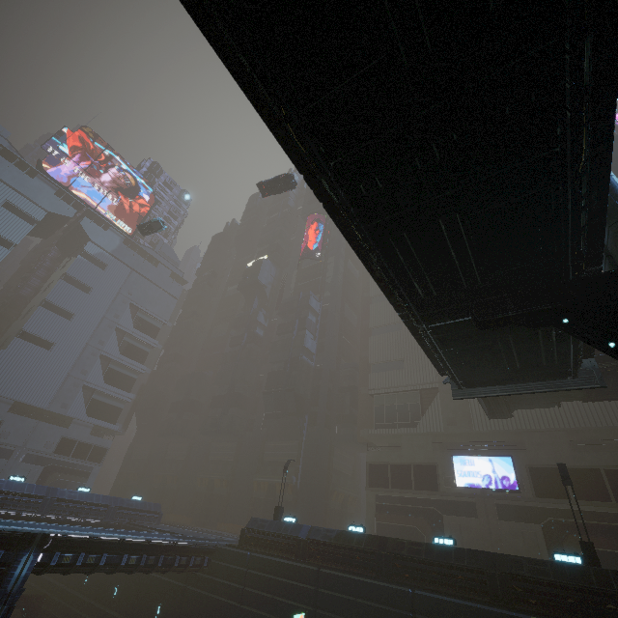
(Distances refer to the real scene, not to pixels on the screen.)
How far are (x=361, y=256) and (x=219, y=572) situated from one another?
26719 mm

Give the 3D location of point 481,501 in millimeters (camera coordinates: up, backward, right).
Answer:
(-17924, -28750, 16037)

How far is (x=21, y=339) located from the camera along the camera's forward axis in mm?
48812

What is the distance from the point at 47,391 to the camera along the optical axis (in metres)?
49.8

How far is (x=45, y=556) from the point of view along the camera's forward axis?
1653 cm

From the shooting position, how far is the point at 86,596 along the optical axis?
1177 inches

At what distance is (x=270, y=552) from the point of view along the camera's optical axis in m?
23.0

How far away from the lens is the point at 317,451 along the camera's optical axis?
40.8 meters

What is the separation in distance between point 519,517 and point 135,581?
34215 mm

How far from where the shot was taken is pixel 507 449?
98.1 feet

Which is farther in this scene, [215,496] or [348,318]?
[348,318]

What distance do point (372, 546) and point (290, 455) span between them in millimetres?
24736

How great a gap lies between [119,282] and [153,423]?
29534 millimetres

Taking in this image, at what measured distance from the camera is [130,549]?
1970 centimetres

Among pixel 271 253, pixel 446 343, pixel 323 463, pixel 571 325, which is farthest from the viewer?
pixel 271 253

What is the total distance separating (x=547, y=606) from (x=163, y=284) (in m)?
75.6

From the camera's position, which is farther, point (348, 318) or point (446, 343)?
point (348, 318)

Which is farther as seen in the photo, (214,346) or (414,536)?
(214,346)

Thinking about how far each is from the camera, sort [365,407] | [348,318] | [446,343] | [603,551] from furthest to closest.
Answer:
1. [348,318]
2. [365,407]
3. [603,551]
4. [446,343]

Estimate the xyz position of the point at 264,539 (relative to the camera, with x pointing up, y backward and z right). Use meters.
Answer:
(-17.53, -23.52, -3.42)

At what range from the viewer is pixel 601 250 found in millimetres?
8320

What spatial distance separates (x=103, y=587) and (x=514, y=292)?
41770 millimetres

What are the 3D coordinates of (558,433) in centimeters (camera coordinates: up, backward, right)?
(-1142, -2844, 2297)
